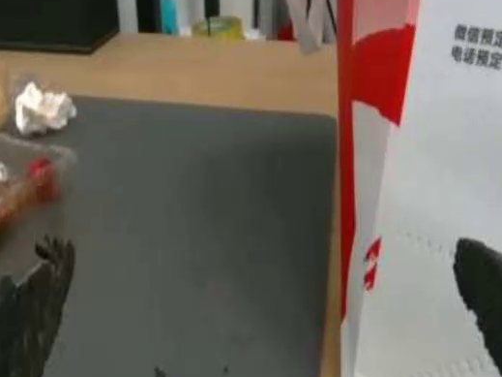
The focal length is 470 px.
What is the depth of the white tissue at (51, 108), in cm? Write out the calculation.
Actual size: about 6.3 cm
Edge pixels: (14, 108), (74, 108)
Size in the image = 74 - 14 = 60 px
Depth = focal length * actual size / size in the image = 470 * 6.3 / 60 = 49.4 cm
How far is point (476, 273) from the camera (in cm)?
11.7
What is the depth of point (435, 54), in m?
0.19
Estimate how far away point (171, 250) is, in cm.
38.7
